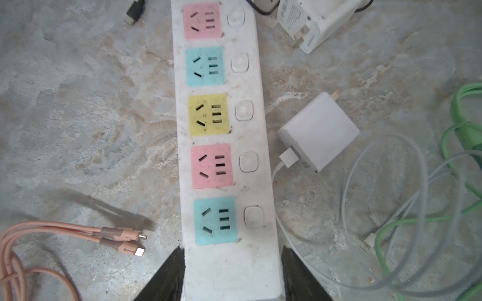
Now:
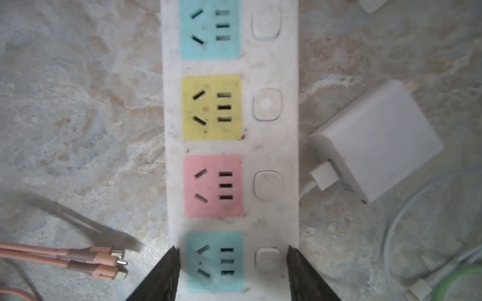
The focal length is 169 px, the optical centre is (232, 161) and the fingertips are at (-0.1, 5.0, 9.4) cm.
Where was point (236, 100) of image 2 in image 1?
[224, 109]
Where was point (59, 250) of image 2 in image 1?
[95, 227]
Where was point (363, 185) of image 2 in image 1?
[312, 158]
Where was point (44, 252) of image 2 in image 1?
[84, 229]
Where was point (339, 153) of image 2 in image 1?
[293, 138]
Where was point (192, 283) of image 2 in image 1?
[199, 238]
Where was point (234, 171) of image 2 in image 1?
[225, 154]
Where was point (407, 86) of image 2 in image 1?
[332, 95]
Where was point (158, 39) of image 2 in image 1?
[169, 75]
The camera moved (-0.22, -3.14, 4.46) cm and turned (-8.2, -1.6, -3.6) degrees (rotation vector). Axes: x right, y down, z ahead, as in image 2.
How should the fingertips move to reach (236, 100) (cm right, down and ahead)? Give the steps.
Same point in image 1: (224, 109)
Lens distortion: small
Corrected for the turn = (224, 109) rotated by (8.2, 1.6, 3.6) degrees = (233, 81)
Parallax in y = 81 - 100 = -19 px
Pixels from centre = 81 - 161 = -80 px
Depth = (focal length * move down - pixels from centre * move ahead) / parallax = (169 * (-3.14) - (-80) * 4.46) / (-19) = (-530.66 - (-356.8)) / (-19) = -173.86 / (-19) = 9.2 cm
Right of the camera ~ 0.2 cm
Down from the camera ~ -3.1 cm
Offset = (right, down, depth) - fingertips = (0.2, -3.1, 9.2) - (-0.1, 5.0, 9.4) = (0.3, -8.1, -0.2) cm
Would closing now pinch that exact spot? no
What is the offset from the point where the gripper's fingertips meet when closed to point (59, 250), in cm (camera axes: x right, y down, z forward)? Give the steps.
Same point in image 1: (95, 227)
Lens distortion: small
Corrected for the turn = (95, 227) rotated by (8.2, 1.6, 3.6) degrees = (105, 191)
Parallax in y = 191 - 250 = -59 px
Pixels from centre = 191 - 161 = 30 px
Depth = (focal length * move down - pixels from centre * move ahead) / parallax = (169 * (-3.14) - 30 * 4.46) / (-59) = (-530.66 - 133.8) / (-59) = -664.46 / (-59) = 11.3 cm
Right of the camera ~ -11.6 cm
Down from the camera ~ 5.5 cm
Offset = (right, down, depth) - fingertips = (-11.6, 5.5, 11.3) - (-0.1, 5.0, 9.4) = (-11.5, 0.5, 1.9) cm
Would closing now pinch that exact spot? no
